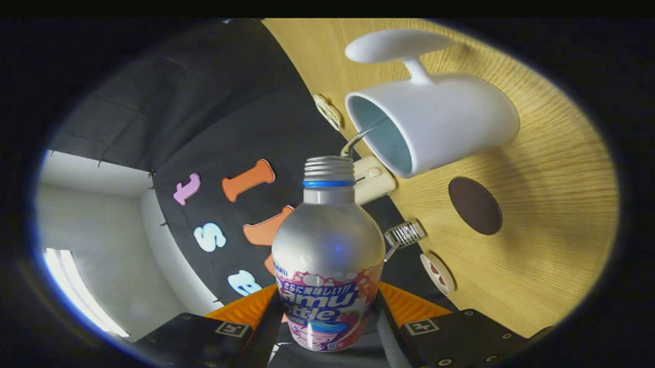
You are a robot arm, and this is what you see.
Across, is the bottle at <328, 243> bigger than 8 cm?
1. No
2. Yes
1.
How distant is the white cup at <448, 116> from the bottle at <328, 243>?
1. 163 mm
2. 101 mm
2.
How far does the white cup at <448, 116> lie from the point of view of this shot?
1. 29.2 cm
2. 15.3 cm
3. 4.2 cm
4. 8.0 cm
4.
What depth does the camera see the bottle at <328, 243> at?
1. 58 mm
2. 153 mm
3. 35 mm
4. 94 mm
4.
